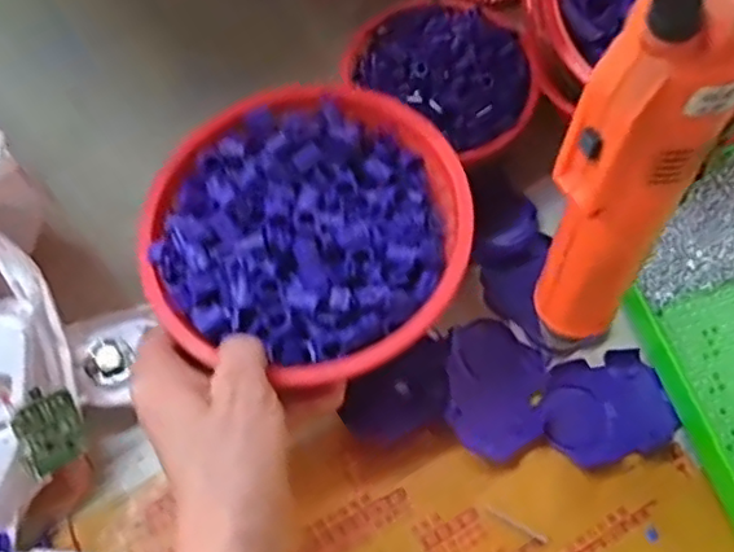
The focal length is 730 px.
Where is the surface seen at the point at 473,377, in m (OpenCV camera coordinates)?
(0.066, 0.063, 0.439)

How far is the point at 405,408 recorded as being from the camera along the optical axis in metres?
0.450

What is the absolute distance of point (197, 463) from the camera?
0.318 metres

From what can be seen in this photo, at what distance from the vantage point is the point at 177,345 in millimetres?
386

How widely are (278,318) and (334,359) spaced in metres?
0.036

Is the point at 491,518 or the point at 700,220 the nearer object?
the point at 491,518

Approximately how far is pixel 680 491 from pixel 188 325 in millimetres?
299

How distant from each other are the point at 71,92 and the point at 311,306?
0.956 feet

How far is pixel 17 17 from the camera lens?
0.611 meters

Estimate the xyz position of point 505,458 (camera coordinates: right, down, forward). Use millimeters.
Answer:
(82, 108, 420)

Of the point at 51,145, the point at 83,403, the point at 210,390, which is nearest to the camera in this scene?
the point at 210,390

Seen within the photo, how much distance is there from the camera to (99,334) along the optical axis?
18.32 inches

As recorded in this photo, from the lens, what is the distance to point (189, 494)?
31.5 centimetres

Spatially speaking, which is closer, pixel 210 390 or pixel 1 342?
pixel 210 390

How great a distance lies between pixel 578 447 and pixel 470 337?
93 millimetres

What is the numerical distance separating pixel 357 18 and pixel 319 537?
0.399m

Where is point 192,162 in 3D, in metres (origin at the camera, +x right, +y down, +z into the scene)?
(-0.100, -0.065, 0.433)

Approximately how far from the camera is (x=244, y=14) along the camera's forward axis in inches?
22.90

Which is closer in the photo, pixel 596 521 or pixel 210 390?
pixel 210 390

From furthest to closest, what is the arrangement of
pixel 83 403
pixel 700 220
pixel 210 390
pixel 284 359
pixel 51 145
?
pixel 51 145
pixel 700 220
pixel 83 403
pixel 284 359
pixel 210 390

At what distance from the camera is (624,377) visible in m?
0.444

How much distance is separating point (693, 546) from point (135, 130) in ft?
1.587

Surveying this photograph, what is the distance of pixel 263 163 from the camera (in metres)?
0.417
